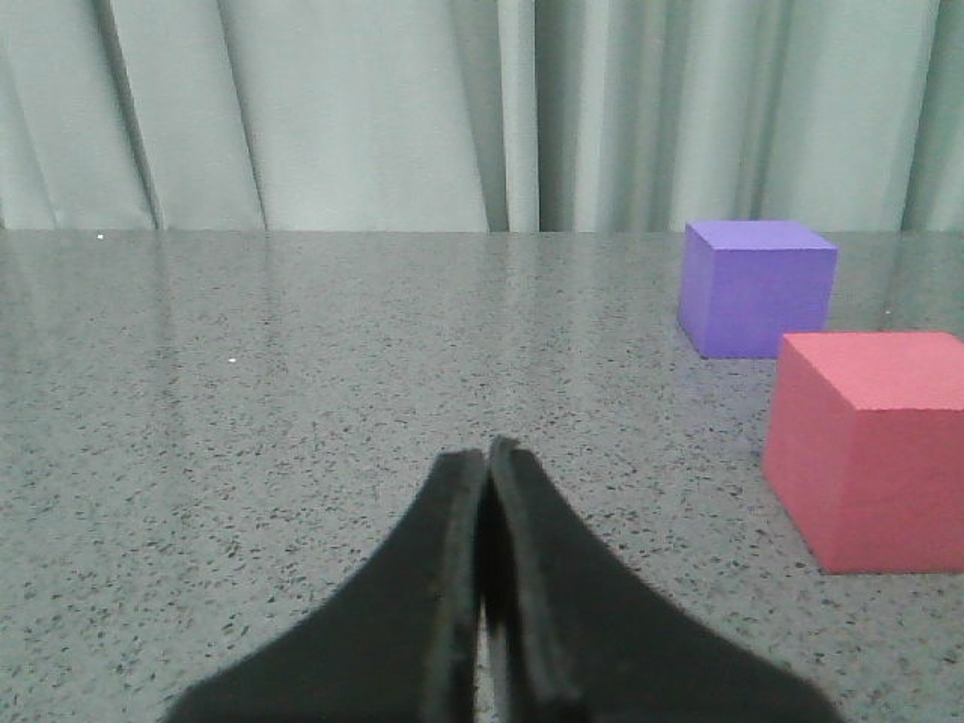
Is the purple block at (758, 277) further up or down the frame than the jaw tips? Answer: The purple block at (758, 277) is further up in the frame.
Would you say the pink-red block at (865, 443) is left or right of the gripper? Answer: Easy: right.
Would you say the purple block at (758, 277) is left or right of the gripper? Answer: Easy: right.
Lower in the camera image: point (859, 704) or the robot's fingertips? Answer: Point (859, 704) is lower in the camera image.
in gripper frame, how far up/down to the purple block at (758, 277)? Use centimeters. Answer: Move the gripper 3.4 cm down.
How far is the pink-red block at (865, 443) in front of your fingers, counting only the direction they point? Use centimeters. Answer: Roughly 9.7 cm ahead of the tips.
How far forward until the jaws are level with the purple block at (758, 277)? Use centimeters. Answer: 26.1 cm forward.
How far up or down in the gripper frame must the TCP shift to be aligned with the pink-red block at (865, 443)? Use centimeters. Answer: The gripper should go 3.7 cm down.
